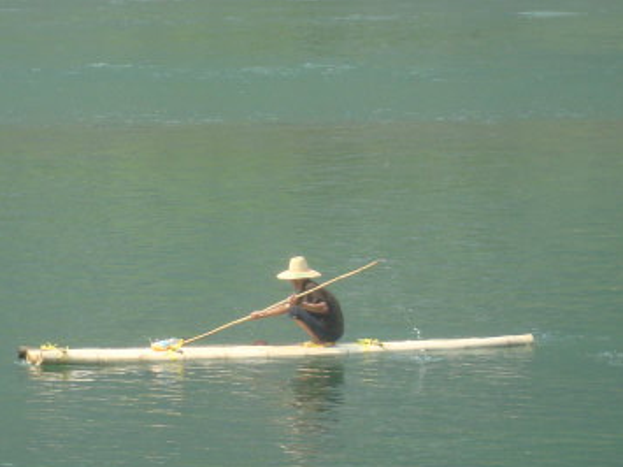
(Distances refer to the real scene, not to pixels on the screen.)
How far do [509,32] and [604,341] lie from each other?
45.4m

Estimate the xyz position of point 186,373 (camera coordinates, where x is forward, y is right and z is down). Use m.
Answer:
(25.10, -1.75, 1.95)

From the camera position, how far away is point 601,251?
32.6m

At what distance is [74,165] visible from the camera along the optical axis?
42.9 metres

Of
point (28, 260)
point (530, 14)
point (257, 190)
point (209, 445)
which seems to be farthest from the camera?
point (530, 14)

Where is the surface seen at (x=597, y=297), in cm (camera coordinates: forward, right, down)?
(2911, 461, 103)

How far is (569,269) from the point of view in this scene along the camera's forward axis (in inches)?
1227

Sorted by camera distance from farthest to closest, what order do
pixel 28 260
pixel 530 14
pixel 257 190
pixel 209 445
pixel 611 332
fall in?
pixel 530 14 → pixel 257 190 → pixel 28 260 → pixel 611 332 → pixel 209 445

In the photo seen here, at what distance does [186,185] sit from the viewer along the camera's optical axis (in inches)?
1574

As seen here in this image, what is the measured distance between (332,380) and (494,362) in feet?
7.78

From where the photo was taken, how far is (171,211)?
36.9 meters

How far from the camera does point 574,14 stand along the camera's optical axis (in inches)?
3043

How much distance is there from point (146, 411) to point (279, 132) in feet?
83.6

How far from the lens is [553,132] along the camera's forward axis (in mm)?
47514

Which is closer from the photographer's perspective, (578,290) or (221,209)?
(578,290)

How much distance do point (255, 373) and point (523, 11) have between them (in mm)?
56642

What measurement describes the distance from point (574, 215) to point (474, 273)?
5.73 meters

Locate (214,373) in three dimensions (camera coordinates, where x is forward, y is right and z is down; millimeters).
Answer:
(25126, -1353, 1956)

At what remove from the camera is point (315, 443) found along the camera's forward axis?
2202cm

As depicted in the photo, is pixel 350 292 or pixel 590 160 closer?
pixel 350 292

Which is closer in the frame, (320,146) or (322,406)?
(322,406)

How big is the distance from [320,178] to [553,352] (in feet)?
50.0

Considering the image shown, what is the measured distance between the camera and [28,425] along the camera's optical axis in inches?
896
